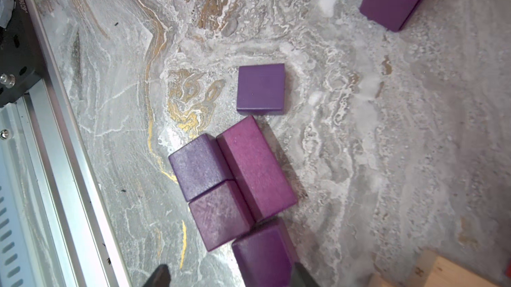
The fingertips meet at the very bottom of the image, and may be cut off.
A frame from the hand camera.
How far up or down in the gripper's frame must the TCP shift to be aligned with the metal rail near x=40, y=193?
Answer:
4.5cm down
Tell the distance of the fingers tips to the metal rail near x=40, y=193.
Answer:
21.1cm
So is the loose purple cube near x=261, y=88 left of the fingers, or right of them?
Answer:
right
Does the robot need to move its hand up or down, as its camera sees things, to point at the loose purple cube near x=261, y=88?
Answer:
up
